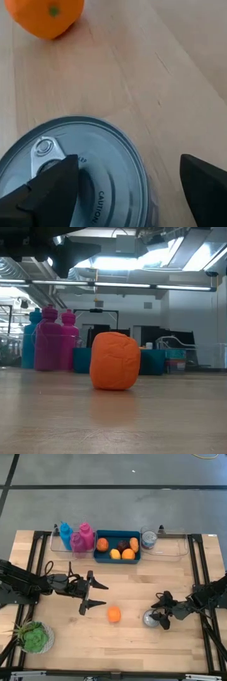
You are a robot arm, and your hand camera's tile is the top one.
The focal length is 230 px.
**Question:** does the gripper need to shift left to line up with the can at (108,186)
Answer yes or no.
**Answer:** Yes.

